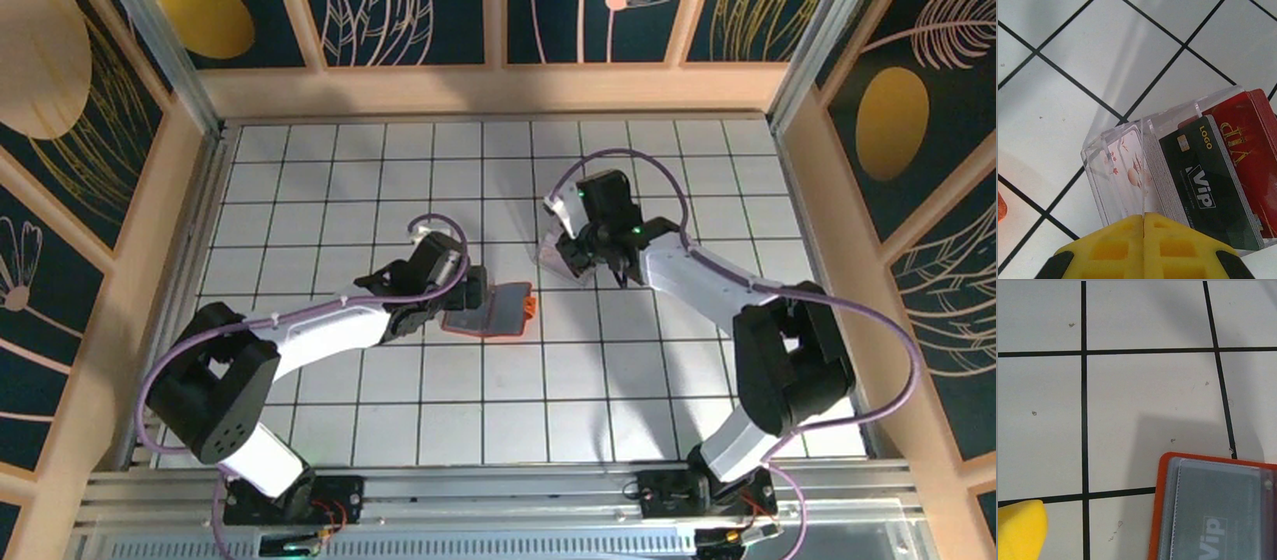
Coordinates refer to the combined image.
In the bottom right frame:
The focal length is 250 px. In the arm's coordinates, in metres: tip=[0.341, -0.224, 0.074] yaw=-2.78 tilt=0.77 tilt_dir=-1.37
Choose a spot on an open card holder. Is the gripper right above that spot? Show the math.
Open card holder: pixel (1217, 522)
Where the gripper would land: (1153, 507)
Offset right in the image ≈ 0.038 m
Offset up in the image ≈ -0.008 m
Image right, in the arm's axes = (cos(yaw), sin(yaw)) = (cos(-2.78), sin(-2.78)) = (-0.935, -0.354)
Image up, in the arm's axes = (-sin(yaw), cos(yaw)) = (0.354, -0.935)
Move = offset right · image right + offset up · image up = 0.038 · (-0.935, -0.354) + (-0.008) · (0.354, -0.935) = (-0.038, -0.006) m
Goal = tip + move = (0.341, -0.224) + (-0.038, -0.006) = (0.303, -0.230) m
Length of the move = √((-0.038)² + (-0.006)²) = 0.038 m
Lined up (within 0.02 m)? 0.038 ≥ 0.02, so no
